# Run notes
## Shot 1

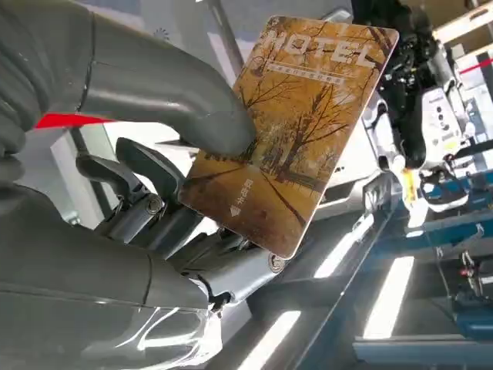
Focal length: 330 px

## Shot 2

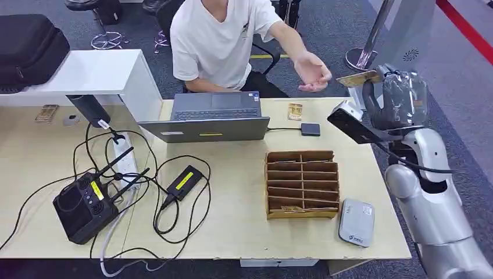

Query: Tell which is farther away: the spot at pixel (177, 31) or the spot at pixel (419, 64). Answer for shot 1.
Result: I think the spot at pixel (419, 64).
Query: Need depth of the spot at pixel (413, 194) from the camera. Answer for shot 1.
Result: Somewhere near 1.88 meters.
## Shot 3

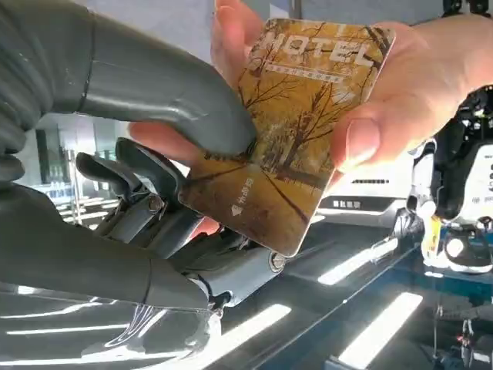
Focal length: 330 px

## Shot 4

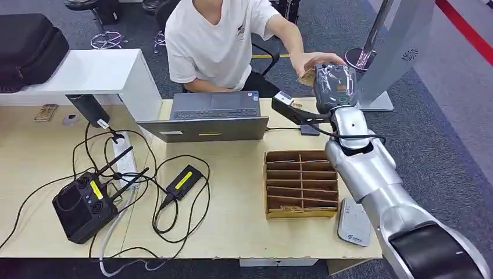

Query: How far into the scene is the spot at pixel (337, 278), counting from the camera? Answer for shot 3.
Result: About 4.18 meters.
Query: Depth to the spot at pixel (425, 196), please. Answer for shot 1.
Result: Maybe 1.90 meters.
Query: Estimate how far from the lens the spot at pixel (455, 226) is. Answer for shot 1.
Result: Roughly 3.71 meters.
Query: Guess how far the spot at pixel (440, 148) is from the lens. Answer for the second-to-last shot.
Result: Close to 1.60 meters.
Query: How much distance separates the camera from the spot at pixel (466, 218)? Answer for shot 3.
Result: I'd estimate 1.60 meters.
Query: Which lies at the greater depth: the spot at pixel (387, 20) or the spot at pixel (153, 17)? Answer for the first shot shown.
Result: the spot at pixel (387, 20)
